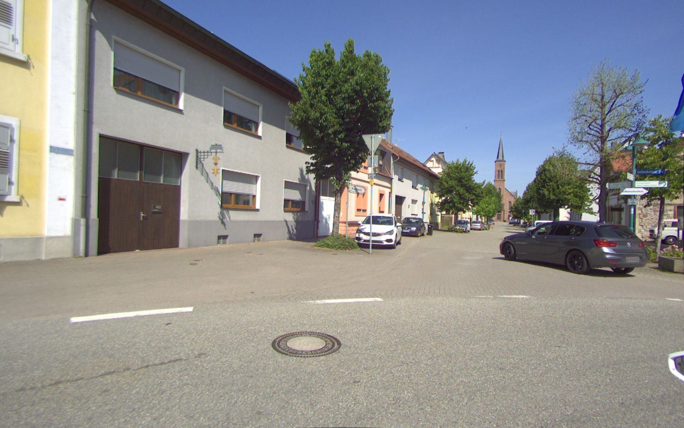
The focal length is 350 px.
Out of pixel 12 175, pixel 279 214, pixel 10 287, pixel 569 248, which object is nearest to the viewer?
pixel 10 287

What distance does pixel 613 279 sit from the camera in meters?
8.87

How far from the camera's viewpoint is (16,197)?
8.03 metres

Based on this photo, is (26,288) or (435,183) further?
(435,183)

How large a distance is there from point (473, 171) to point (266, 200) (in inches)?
1276

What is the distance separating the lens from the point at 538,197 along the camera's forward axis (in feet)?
149

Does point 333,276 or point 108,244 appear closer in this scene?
point 333,276

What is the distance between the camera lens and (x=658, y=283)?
8607 millimetres

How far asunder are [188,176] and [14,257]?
514 cm

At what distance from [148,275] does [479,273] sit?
7853 mm

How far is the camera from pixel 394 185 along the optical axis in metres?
32.5

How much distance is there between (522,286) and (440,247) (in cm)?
891

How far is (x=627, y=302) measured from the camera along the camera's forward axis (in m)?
6.43

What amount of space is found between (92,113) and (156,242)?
4.13 metres

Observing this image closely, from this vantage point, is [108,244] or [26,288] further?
[108,244]

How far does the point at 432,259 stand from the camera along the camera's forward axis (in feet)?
38.0

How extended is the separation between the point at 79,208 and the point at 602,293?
40.2ft

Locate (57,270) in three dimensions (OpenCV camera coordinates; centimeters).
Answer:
(-601, 108, 733)

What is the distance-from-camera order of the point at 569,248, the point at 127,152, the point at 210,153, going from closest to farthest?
the point at 569,248, the point at 127,152, the point at 210,153

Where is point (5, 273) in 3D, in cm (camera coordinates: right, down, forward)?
(-663, 107, 686)

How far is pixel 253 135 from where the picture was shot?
49.4 ft

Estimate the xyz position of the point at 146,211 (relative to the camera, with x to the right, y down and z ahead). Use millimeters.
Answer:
(-6297, -152, 11131)

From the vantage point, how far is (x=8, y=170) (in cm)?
790
